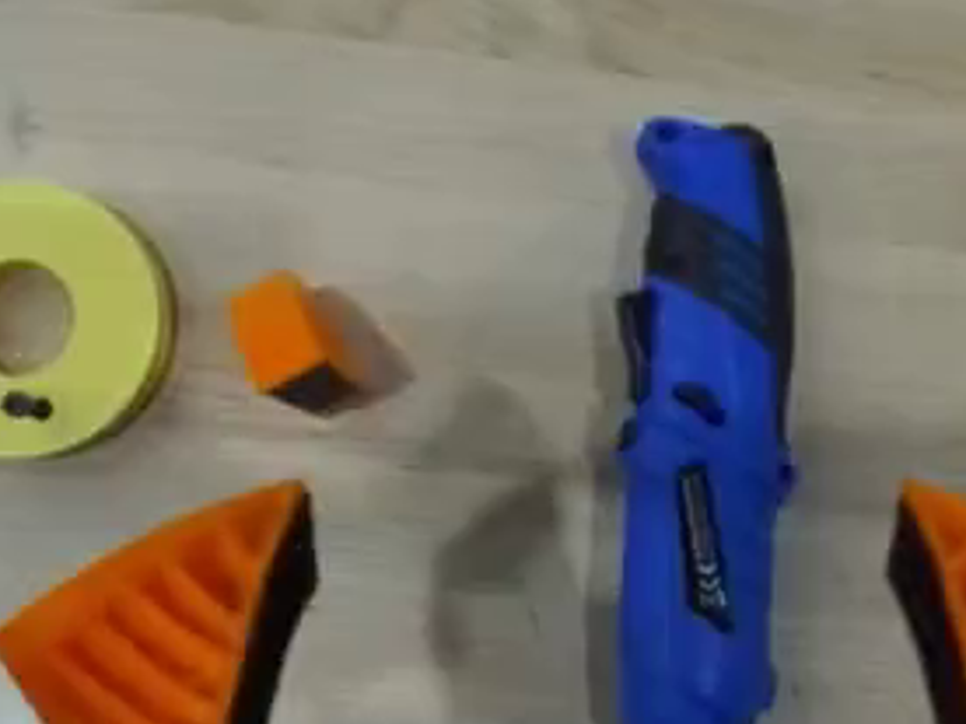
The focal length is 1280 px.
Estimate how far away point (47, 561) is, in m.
0.416
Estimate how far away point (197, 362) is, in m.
0.421
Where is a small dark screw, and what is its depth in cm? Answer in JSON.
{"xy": [33, 407], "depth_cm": 39.7}
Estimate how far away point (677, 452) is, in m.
0.384
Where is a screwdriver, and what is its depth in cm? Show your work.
Position in the image: (698, 435)
Edge pixels: (617, 489), (789, 489)
Apparent span = 789 - 617 = 172 px
Real span ≈ 5.3 cm
Depth = focal length · real span / apparent span = 1280 · 5.3 / 172 = 39.4 cm
